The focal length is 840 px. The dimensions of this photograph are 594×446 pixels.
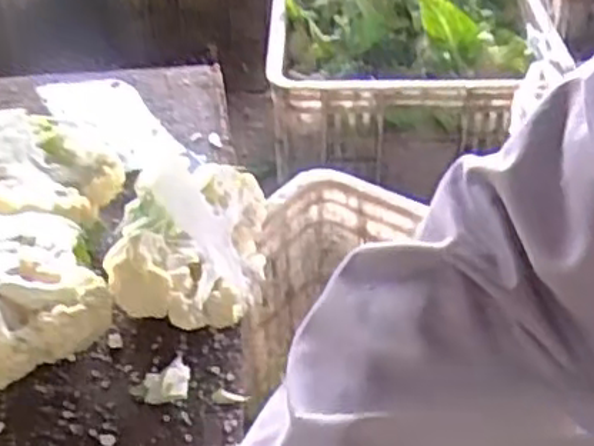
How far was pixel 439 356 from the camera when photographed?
0.293 metres

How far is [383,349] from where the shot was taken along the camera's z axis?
11.79 inches

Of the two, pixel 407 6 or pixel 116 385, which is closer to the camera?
pixel 116 385

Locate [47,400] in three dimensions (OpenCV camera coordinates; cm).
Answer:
(-16.4, 11.7, 56.3)

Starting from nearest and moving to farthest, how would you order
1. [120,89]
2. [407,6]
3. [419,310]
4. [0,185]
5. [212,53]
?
[419,310] < [0,185] < [120,89] < [407,6] < [212,53]

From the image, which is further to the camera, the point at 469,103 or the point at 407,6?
the point at 407,6

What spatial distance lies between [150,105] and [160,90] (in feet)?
0.119

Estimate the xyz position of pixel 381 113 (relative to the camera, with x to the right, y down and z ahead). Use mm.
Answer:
(98, -127, 972)

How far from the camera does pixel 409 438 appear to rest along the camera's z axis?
282 millimetres

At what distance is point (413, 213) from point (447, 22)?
0.388 m

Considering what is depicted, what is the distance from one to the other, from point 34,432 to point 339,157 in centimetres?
57.3

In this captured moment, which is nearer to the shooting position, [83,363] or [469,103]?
[83,363]

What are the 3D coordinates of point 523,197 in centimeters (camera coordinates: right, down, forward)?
(7.8, -0.9, 28.9)

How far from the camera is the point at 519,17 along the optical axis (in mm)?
1186

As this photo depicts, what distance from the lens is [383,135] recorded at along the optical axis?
38.47 inches

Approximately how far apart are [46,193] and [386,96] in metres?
0.446

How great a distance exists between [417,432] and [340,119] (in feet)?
2.391

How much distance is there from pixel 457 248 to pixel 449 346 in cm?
3.5

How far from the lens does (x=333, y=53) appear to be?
3.606 feet

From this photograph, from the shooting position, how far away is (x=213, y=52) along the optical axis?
1864 mm

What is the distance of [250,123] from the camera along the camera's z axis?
1463 millimetres

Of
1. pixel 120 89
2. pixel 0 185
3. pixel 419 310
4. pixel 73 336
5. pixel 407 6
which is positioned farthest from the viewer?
pixel 407 6

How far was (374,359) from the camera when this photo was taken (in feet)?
0.980
